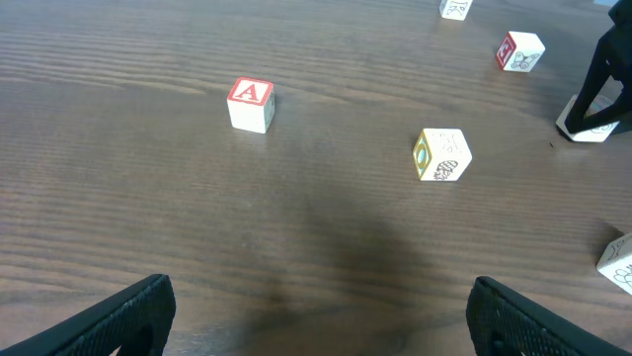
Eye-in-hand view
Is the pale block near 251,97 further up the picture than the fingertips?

yes

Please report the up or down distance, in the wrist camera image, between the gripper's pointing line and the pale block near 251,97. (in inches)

0.7 inches up

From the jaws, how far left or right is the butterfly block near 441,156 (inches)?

3.5 inches right

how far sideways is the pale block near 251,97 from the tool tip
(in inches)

2.1 inches left

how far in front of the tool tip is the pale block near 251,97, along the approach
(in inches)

around 7.2 inches

